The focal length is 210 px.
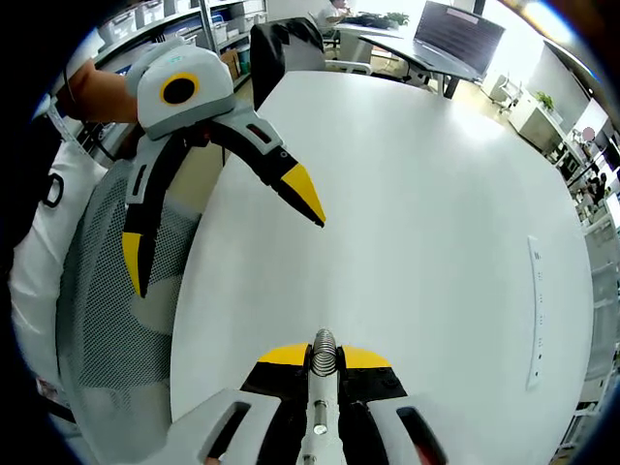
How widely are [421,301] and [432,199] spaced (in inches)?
5.95

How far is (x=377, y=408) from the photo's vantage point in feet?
0.164

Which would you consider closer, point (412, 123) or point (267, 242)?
point (267, 242)

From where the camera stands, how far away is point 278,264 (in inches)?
9.12

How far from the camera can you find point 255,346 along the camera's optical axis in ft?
0.655

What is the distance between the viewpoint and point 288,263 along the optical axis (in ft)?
0.763

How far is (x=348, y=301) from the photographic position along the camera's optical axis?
0.217 meters

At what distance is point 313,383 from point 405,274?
161 millimetres

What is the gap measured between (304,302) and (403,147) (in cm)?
29.2

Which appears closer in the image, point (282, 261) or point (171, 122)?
point (171, 122)

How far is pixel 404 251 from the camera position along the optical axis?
0.777ft

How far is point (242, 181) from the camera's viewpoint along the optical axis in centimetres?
27.4

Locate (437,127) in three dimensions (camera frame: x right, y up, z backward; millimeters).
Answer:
(254, 259, -331)

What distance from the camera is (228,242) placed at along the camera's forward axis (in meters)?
0.241

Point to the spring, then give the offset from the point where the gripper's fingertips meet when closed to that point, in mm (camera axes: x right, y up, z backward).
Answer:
(325, 354), offset (0, 5, 24)

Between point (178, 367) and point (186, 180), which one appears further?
point (186, 180)

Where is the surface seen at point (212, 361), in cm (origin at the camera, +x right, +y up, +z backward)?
(-12.4, -13.3, -19.1)

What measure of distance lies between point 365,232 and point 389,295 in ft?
0.264
